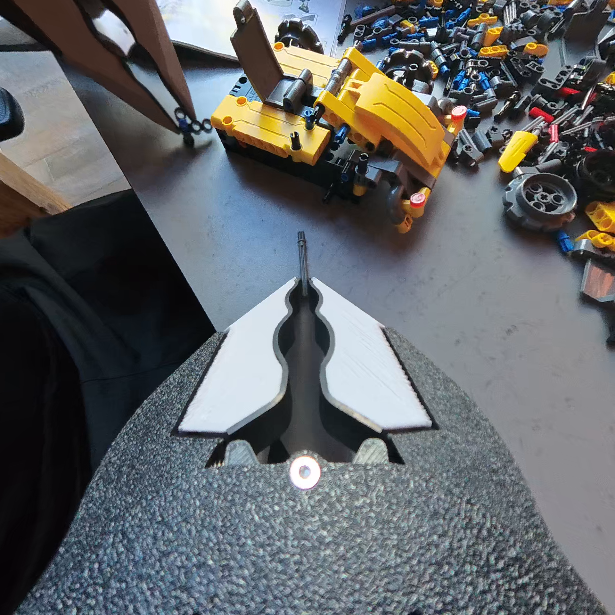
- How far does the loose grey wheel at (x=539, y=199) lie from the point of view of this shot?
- 15.4 centimeters
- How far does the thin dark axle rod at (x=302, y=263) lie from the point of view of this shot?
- 15.6 centimeters
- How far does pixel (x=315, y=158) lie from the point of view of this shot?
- 15.0 centimeters
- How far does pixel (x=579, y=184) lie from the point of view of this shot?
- 15.4 centimeters
